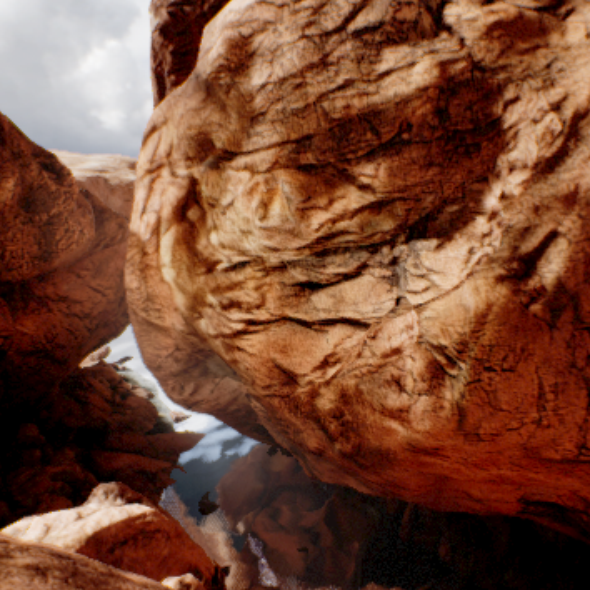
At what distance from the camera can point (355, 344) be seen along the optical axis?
57.0 feet

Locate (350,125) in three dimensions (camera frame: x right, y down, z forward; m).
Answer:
(1.85, -5.46, 18.53)

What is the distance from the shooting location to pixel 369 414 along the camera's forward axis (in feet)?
56.4

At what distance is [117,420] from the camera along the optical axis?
49.9 metres

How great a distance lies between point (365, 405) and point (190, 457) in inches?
1347

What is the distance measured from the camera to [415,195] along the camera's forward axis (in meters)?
18.0

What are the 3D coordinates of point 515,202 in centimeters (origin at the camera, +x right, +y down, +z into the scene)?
(656, -264, 1633)

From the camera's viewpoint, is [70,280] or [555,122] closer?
[555,122]

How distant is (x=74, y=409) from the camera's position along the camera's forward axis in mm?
45364

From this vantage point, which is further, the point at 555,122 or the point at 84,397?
the point at 84,397

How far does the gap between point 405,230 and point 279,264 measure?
14.7 feet

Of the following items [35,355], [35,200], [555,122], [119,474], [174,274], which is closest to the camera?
[555,122]

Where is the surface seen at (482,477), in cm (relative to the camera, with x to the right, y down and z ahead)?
(598, 588, 1642)

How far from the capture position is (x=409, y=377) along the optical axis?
53.4 ft

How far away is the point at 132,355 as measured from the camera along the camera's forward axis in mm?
76948

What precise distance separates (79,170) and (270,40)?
89.5 ft

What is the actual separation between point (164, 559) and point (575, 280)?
13.6 metres

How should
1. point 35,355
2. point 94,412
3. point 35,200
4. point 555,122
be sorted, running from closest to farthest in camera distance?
1. point 555,122
2. point 35,200
3. point 35,355
4. point 94,412

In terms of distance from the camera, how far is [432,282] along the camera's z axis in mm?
16466

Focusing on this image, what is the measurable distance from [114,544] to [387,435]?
8935 millimetres

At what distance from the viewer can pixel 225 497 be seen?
133ft

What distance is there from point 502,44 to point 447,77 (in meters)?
2.18

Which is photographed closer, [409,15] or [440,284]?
[440,284]
